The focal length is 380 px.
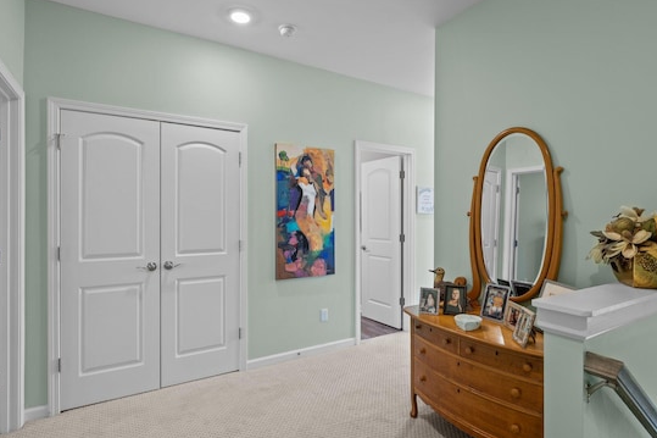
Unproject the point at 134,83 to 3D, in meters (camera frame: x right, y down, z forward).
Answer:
(-1.44, -1.01, 2.86)

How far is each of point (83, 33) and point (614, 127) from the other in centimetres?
335

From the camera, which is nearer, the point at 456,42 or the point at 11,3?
the point at 11,3

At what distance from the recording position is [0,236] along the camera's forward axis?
7.62 ft

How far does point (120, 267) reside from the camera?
9.17ft

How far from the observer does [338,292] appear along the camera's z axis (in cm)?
382

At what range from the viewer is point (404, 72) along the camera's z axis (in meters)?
3.77

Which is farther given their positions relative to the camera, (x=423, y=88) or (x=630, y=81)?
(x=423, y=88)

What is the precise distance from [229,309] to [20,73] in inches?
85.2

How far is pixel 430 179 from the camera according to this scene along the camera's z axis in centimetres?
457

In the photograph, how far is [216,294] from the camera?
3.17 m

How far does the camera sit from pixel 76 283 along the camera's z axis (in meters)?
2.66

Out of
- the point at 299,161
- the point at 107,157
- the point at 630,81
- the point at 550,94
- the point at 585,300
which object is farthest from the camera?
the point at 299,161

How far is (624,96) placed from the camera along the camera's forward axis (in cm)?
184

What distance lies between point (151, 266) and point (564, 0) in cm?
319

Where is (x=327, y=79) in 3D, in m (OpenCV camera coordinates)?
(-0.01, -1.38, 3.75)

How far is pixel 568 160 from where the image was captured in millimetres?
2070

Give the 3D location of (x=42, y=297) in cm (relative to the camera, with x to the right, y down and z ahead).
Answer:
(-189, 52, 257)

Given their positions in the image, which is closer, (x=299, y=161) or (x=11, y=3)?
(x=11, y=3)

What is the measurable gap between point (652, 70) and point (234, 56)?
2.85 metres

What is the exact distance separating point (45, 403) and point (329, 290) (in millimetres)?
2288

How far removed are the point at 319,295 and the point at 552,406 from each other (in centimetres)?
255

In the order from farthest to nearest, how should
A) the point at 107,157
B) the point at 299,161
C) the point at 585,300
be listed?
the point at 299,161, the point at 107,157, the point at 585,300
